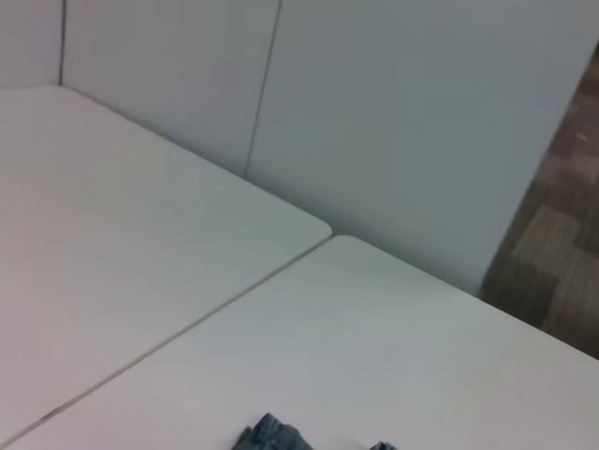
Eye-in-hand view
Q: Estimate the true distance between the spot at pixel x=434, y=117 and the spot at pixel x=552, y=245. A rough figure will do.
A: 86 in
Q: I want to know how far the spot at pixel x=552, y=245 is from the camera. A rough figure will do.
A: 104 in
Q: what depth is the spot at pixel x=29, y=372 at
A rough figure will do.
A: 18 in
Q: How far into the scene is the spot at pixel x=434, y=117, counting from the camera? A rough figure will do.
A: 28 in
Q: Please determine how far apart the spot at pixel x=427, y=98 and the spot at pixel x=29, y=372 are. A rough figure will do.
A: 21 in
Q: Tell me the distance from the viewpoint to the spot at pixel x=567, y=88. A rough figure will do.
A: 25 in
